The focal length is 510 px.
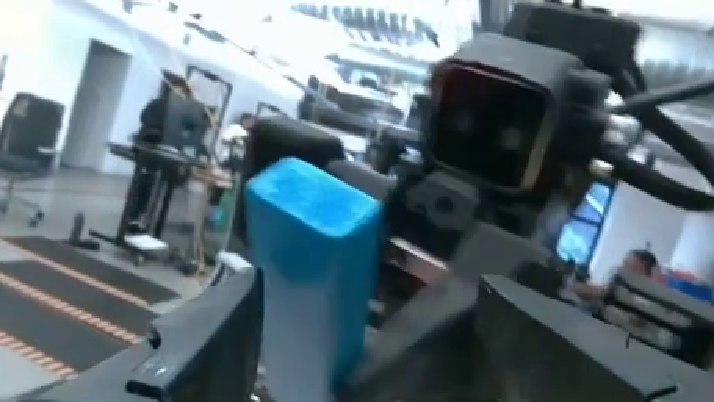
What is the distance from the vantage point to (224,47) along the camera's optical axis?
4998mm

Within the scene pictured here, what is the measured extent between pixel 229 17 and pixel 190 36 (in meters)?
0.44

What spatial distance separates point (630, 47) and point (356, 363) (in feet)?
0.64

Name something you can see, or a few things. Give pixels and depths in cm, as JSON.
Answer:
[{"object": "block", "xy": [315, 283], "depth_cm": 10.1}]

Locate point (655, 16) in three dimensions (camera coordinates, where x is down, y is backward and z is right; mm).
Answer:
(-1342, -3785, 2158)

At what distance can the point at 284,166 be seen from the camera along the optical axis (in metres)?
0.11

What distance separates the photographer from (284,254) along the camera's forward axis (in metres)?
0.10

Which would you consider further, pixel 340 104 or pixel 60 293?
pixel 340 104

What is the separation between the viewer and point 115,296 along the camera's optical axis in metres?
3.17

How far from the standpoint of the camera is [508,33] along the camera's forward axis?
0.793 ft

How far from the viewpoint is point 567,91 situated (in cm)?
17.8

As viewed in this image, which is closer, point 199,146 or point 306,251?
point 306,251

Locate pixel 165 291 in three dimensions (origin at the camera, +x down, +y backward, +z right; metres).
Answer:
(0.644, -3.516, -1.366)

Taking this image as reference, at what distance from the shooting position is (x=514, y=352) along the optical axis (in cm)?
9.3

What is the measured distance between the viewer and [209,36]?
4.98 m

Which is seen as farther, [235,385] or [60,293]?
[60,293]

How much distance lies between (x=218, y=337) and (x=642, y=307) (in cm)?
14.8

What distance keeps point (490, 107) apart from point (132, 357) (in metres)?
0.15
